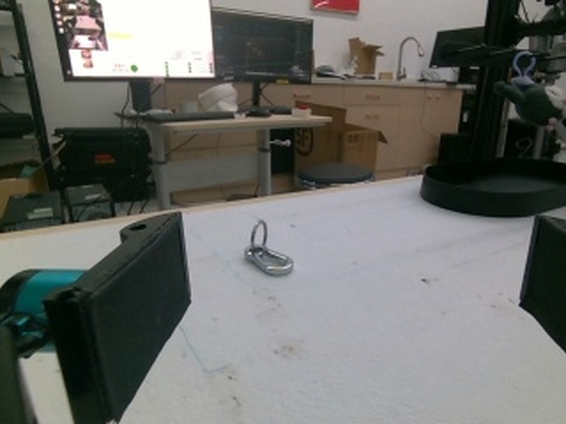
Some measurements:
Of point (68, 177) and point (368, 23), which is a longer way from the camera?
Comparing point (68, 177) with point (368, 23), the object at greater depth is point (368, 23).
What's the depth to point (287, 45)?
From the viewpoint of this photo, point (287, 45) is 2.0 m away.
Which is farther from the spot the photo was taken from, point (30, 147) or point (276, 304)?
Of point (30, 147) and point (276, 304), the more remote from the camera is point (30, 147).
